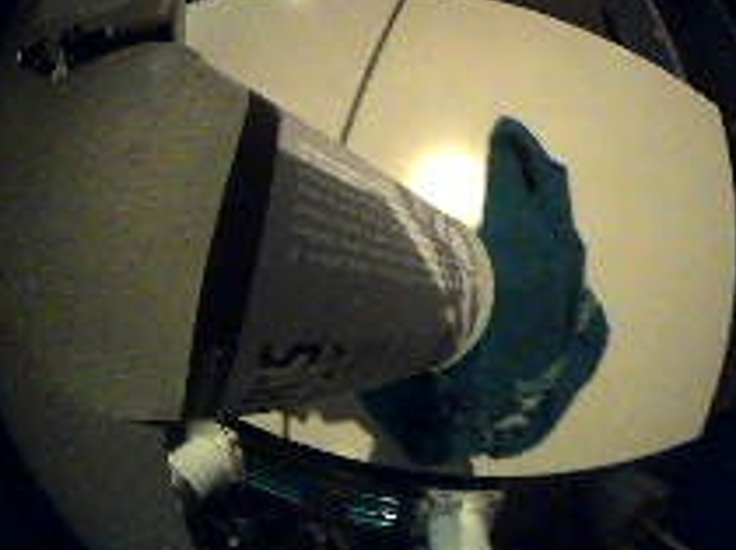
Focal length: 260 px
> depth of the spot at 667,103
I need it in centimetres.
21.5 cm
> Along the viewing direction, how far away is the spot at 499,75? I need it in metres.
0.306 m
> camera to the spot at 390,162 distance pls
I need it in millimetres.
343 mm
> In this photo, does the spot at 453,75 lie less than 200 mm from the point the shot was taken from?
No
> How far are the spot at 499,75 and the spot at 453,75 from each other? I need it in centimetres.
7.7 cm
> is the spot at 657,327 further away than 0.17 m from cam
Yes
